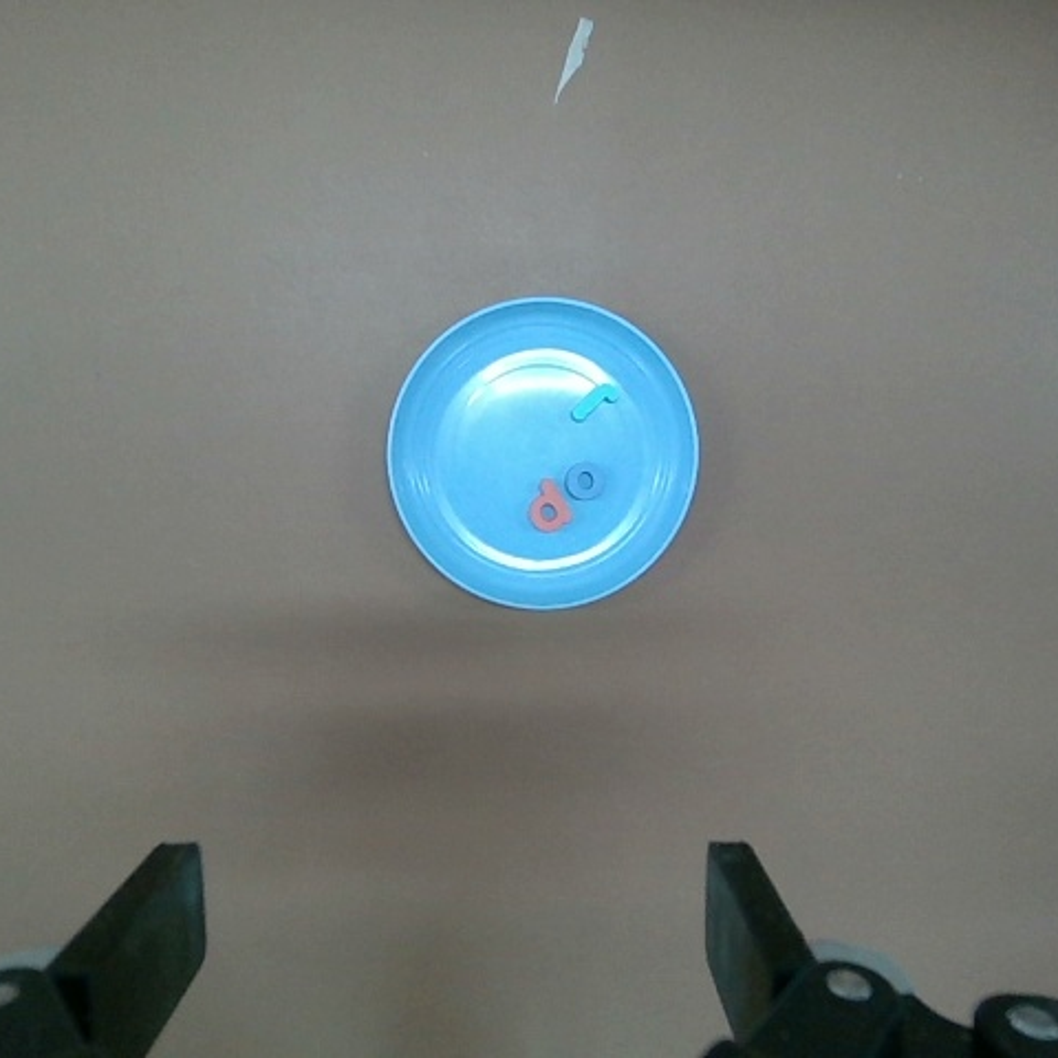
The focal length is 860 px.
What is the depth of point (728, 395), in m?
0.569
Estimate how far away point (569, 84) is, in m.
0.538
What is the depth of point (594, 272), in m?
0.554
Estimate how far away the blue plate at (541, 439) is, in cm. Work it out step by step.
Actual size ≈ 19.6 cm
Opposite edges: (543, 298), (543, 607)
Apparent size = 607 − 298 = 309 px
Distance = focal length × actual size ÷ apparent size = 860 × 19.6 ÷ 309 = 54.6 cm
